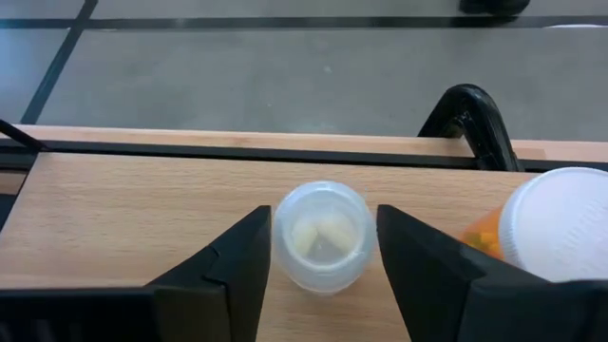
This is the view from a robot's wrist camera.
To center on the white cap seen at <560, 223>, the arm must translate right.
